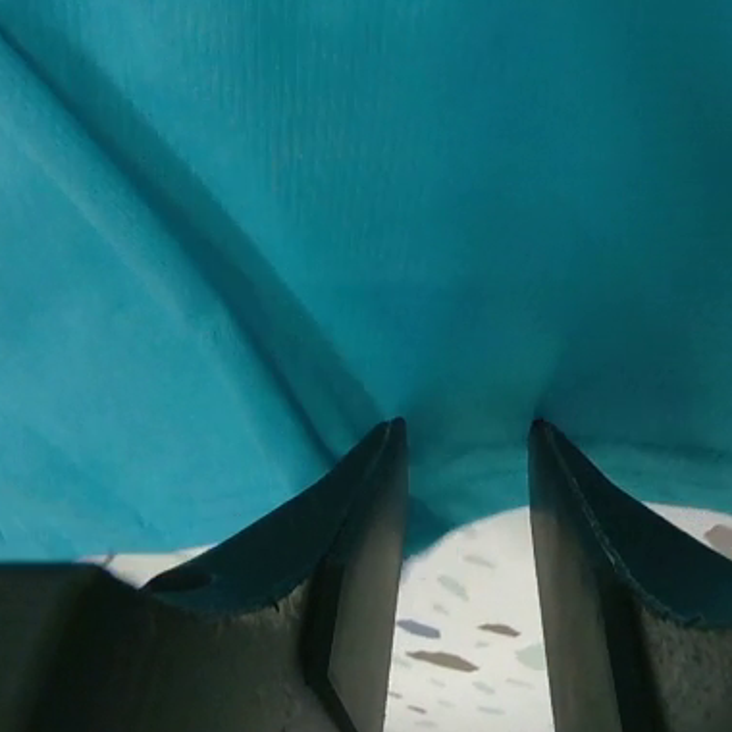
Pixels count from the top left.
Prompt: fingertips to the teal cloth at (418,120) under 100 mm?
A: Yes
B: No
Response: A

